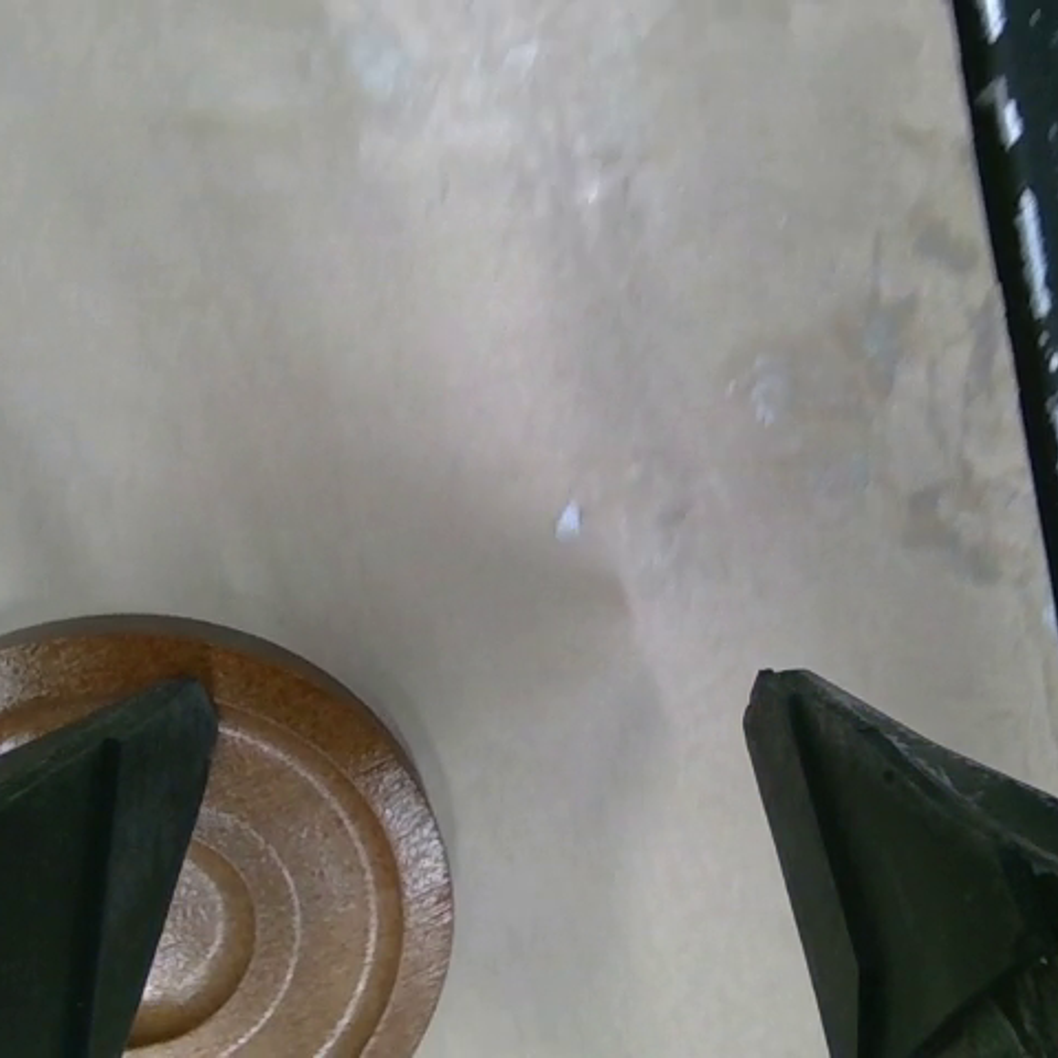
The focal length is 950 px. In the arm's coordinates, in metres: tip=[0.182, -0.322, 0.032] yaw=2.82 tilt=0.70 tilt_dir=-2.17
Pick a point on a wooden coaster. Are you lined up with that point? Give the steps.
Wooden coaster: at (307, 942)
Where the gripper would land if lowered vertically: (459, 657)
Offset right in the image ≈ -0.028 m
Offset up in the image ≈ -0.045 m
Image right, in the arm's axes = (cos(yaw), sin(yaw)) = (cos(2.82), sin(2.82)) = (-0.949, 0.316)
Image up, in the arm's axes = (-sin(yaw), cos(yaw)) = (-0.316, -0.949)
Move = offset right · image right + offset up · image up = -0.028 · (-0.949, 0.316) + (-0.045) · (-0.316, -0.949) = (0.041, 0.034) m
Target = tip + move = (0.182, -0.322) + (0.041, 0.034) = (0.223, -0.288) m
Distance to move = √(0.041² + 0.034²) = 0.053 m
Lined up (within 0.02 m)? 0.053 ≥ 0.02, so no
